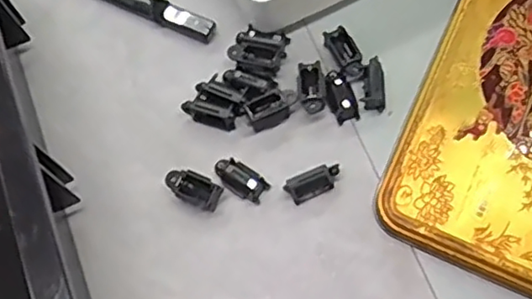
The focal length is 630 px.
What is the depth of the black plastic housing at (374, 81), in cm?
40.6
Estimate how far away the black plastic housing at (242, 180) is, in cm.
38.7
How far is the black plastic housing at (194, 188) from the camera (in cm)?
38.7
